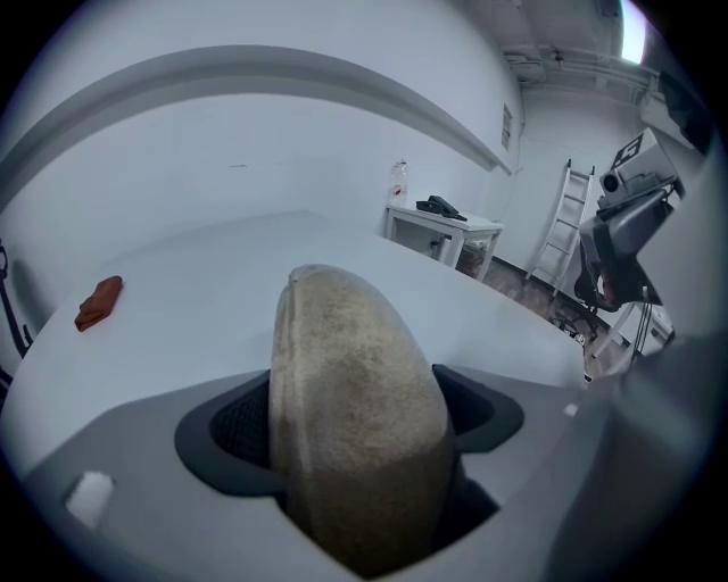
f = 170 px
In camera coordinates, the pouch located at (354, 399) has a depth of fifty-four millimetres.
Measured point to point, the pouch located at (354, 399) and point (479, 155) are two thousand two hundred eighty-seven millimetres apart.
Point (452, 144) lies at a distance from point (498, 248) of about two thousand forty-six millimetres.
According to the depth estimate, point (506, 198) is one thousand nine hundred eighty millimetres from the camera.
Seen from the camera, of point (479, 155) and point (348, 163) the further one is point (479, 155).
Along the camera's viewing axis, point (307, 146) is six hundred forty-one millimetres out.
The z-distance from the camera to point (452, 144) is one thousand seventy-four millimetres.
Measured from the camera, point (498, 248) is two thousand three hundred seventy-eight millimetres away.
